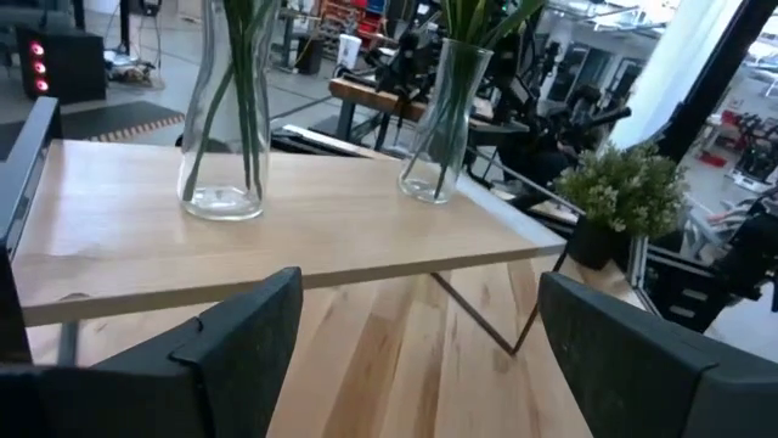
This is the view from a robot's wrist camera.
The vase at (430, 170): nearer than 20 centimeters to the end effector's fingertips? no
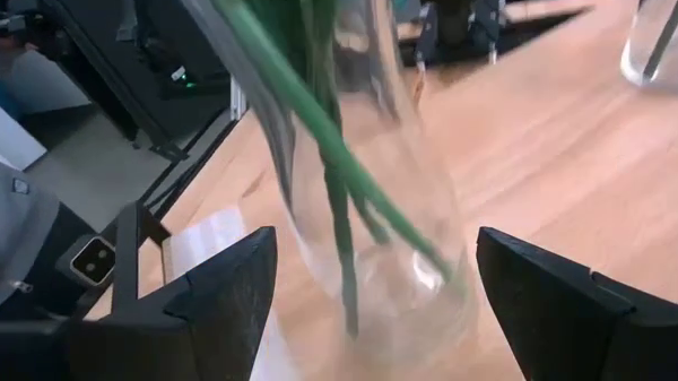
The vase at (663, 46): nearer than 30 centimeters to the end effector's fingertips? yes
